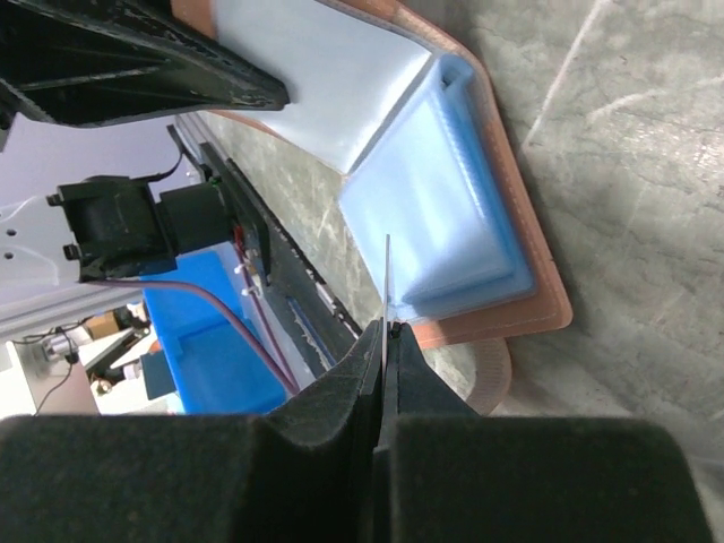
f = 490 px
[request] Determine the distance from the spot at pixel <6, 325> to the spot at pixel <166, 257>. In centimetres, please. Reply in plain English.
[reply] In the real scene, the spot at pixel <6, 325> and the spot at pixel <166, 257> are separated by 43.0 centimetres, point to point.
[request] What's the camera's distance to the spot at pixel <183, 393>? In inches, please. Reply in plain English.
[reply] The spot at pixel <183, 393> sits 23.9 inches from the camera.
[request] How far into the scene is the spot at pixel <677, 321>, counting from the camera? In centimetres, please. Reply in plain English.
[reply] The depth of the spot at pixel <677, 321> is 10.1 centimetres.
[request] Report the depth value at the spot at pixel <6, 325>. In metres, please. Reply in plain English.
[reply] The range from the camera to the spot at pixel <6, 325> is 0.737 metres.
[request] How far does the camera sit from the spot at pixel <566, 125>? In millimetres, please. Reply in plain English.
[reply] In camera coordinates, the spot at pixel <566, 125> has a depth of 112 millimetres.
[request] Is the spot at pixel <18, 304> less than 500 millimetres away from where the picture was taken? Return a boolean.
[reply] false
